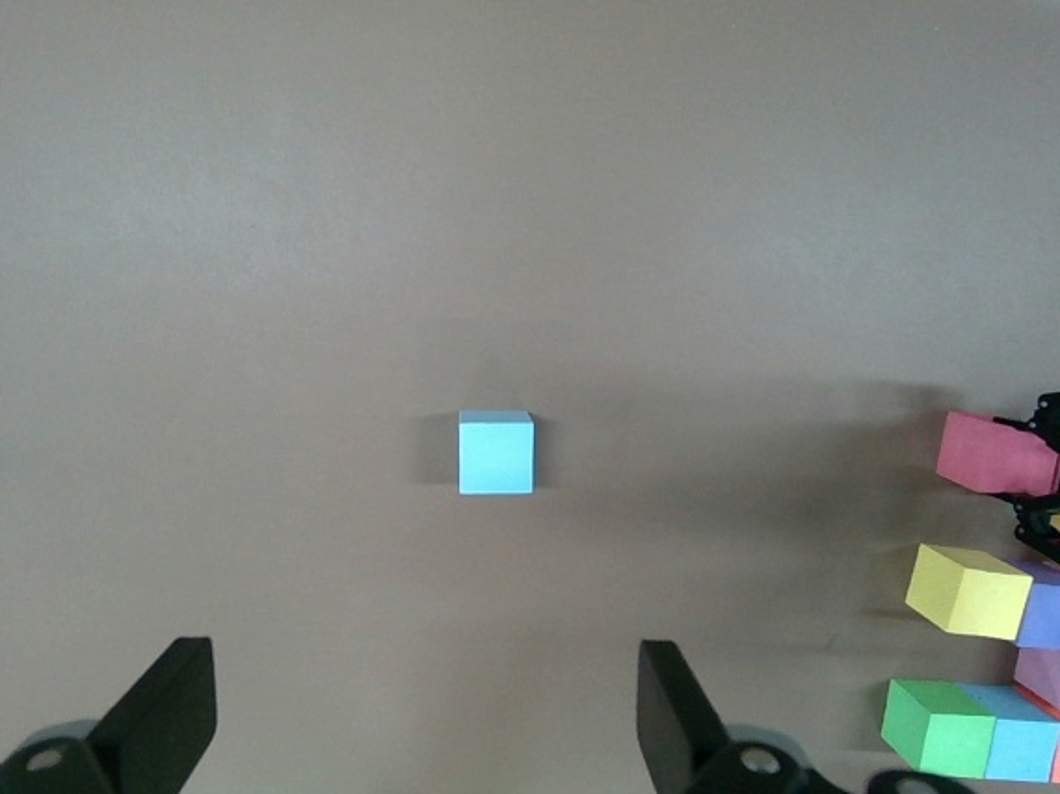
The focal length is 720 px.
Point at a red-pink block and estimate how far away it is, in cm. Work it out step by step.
Location: (988, 456)
Edges: (993, 493), (1007, 426)
Apparent size = sqrt((1007 - 993)**2 + (493 - 426)**2) = 68 px
Real size ~ 5.8 cm
Distance from the camera = focal length * real size / apparent size = 720 * 5.8 / 68 = 61.4 cm
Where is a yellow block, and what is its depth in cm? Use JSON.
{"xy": [967, 592], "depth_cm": 61.6}
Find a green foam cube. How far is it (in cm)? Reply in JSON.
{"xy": [941, 731], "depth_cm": 63.5}
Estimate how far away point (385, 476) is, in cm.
64.7
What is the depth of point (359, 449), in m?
0.642
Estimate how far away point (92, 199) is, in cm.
60.1
